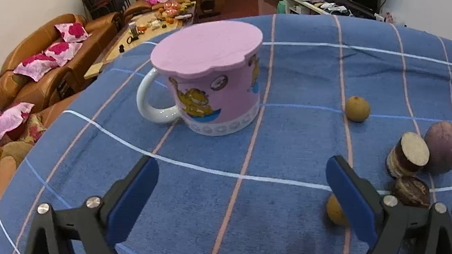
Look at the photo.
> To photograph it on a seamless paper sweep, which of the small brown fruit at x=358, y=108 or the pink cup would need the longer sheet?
the pink cup
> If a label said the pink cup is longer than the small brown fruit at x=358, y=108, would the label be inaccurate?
no
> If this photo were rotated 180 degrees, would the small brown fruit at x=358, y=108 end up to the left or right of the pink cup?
left
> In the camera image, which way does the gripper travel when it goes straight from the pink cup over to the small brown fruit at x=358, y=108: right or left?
right
